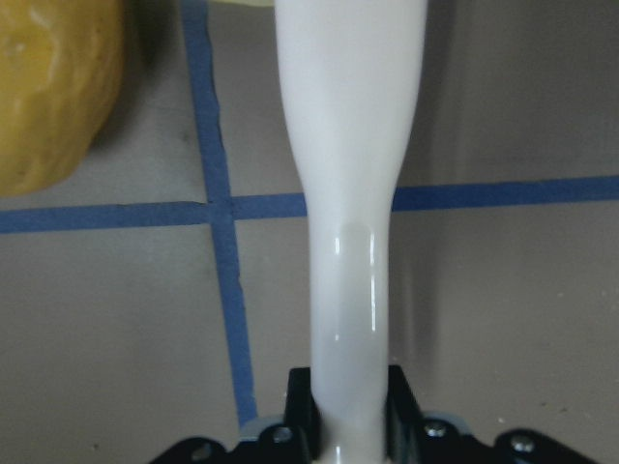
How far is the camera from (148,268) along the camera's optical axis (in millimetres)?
192

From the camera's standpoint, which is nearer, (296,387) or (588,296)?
(296,387)

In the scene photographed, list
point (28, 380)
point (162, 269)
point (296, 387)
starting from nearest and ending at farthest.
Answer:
point (296, 387) < point (162, 269) < point (28, 380)

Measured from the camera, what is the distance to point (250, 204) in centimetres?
18.2

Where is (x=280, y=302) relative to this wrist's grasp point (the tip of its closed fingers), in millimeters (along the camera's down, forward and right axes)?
(-28, 36, -25)

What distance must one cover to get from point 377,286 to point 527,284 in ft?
0.33

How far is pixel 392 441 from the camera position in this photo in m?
0.14

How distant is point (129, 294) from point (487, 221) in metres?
0.16

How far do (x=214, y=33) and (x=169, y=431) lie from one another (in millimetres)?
184

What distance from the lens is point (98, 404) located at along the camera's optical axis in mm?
217

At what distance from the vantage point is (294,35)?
11.4 cm

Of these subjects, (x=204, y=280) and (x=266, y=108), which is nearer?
(x=266, y=108)

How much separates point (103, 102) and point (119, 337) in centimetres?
10.6

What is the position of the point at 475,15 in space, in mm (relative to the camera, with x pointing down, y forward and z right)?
(-77, 158, 58)

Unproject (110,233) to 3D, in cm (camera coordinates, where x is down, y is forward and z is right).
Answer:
(0.0, 18.6, -8.3)

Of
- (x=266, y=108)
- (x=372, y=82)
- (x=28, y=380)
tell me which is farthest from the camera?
(x=28, y=380)

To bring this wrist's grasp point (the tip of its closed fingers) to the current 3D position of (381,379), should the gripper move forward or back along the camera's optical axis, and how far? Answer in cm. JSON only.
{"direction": "back", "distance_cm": 3.2}

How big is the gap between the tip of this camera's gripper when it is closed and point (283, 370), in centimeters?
5.5

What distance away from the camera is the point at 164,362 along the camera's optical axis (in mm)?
208

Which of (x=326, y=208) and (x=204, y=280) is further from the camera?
(x=204, y=280)

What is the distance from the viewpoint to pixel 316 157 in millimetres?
120

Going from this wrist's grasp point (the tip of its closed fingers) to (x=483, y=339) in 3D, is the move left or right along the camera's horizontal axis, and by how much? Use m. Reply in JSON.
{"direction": "right", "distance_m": 0.066}

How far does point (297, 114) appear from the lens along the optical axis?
120 millimetres

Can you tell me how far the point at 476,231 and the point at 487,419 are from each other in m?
0.10

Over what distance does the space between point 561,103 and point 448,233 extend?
6.4 cm

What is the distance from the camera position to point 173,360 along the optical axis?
0.21 meters

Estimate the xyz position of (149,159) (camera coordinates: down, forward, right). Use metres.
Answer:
(-0.029, 0.176, -0.063)
